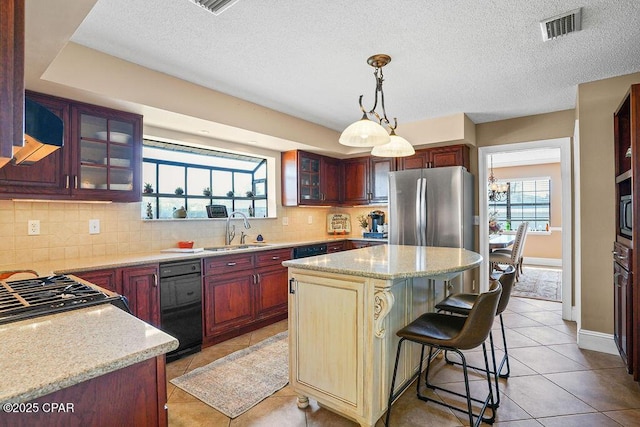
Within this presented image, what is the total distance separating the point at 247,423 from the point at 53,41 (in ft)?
7.68

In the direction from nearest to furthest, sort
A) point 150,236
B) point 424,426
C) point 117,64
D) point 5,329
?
point 5,329, point 424,426, point 117,64, point 150,236

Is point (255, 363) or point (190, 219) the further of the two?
point (190, 219)

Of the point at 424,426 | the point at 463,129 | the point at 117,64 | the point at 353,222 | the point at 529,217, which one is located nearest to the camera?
the point at 424,426

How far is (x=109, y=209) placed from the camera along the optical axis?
3.02 m

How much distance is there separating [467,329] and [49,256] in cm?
304

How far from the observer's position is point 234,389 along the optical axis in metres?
2.36

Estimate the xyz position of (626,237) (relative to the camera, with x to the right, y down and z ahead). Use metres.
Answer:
(2.33, 0.18, 2.55)

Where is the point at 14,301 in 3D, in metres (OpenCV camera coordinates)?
(-1.19, 0.34, 1.31)

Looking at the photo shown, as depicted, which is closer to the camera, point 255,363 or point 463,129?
point 255,363

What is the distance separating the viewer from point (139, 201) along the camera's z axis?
116 inches

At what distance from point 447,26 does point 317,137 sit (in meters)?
2.47

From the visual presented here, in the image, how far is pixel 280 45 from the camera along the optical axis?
2.35 meters

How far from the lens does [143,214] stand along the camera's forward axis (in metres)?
3.35

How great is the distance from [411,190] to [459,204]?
0.61 meters

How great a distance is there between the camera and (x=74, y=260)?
2668mm

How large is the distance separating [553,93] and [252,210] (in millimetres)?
3586

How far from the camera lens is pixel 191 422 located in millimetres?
1999

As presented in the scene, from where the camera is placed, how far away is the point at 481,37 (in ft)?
7.45

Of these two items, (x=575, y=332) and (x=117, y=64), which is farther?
(x=575, y=332)

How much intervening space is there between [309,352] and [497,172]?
7722 mm

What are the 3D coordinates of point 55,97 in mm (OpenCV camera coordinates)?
(-1919, -842, 2443)

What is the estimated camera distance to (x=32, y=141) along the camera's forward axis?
4.31ft
